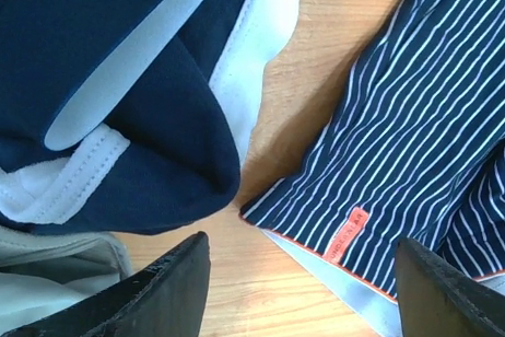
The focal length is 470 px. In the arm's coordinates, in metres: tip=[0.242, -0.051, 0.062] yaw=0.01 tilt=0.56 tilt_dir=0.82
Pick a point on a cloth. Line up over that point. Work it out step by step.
Cloth: pixel (479, 141)
Going straight down, the gripper lands at: (246, 171)
Error right in the picture ≈ 0.113 m
Error up in the picture ≈ 0.002 m
Picture right, in the arm's axes = (cos(yaw), sin(yaw)) = (cos(0.01), sin(0.01)) = (1.000, 0.010)
Picture up, in the arm's axes = (-sin(yaw), cos(yaw)) = (-0.010, 1.000)
Move = error right * picture right + error up * picture up = 0.113 * (1.000, 0.010) + 0.002 * (-0.010, 1.000) = (0.113, 0.003) m
New position = tip + move = (0.242, -0.051) + (0.113, 0.003) = (0.355, -0.048) m
Distance to move = sqrt(0.113^2 + 0.003^2) = 0.113 m
Lined up before the move (within 0.02 m)? 0.113 >= 0.02, so no
